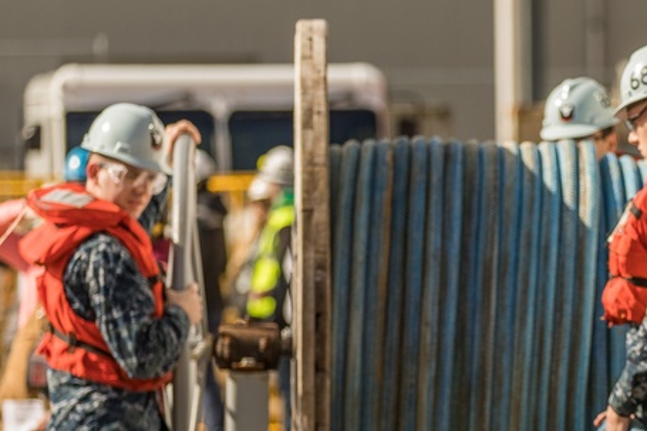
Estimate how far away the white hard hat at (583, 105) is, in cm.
1676.6
